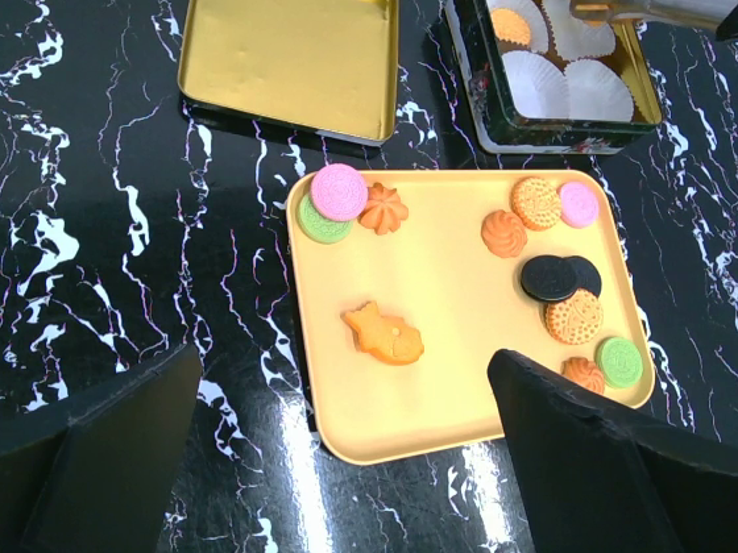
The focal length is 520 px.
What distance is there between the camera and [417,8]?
1.638 feet

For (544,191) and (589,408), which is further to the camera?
(544,191)

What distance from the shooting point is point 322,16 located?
458 mm

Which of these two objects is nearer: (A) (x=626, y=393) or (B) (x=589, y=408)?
(B) (x=589, y=408)

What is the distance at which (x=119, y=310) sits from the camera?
336 mm

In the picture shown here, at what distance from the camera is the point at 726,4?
1.230 ft

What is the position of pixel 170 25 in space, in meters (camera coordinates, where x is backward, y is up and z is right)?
(-0.409, 0.200, -0.158)

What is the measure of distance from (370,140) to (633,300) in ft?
0.90

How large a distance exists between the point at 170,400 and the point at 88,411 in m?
0.03

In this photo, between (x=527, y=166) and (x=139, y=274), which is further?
(x=527, y=166)

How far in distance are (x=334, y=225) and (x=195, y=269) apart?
106 mm

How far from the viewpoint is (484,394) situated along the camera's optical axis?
40.5 centimetres

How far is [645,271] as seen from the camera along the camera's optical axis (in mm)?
500

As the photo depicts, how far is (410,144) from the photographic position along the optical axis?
0.45m

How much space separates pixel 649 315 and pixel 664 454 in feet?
1.53

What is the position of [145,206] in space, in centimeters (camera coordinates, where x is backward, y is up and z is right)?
(-36.2, 5.0, -15.9)

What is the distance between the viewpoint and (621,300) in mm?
473

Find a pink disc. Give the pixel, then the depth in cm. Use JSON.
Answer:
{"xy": [338, 191], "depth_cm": 39.2}
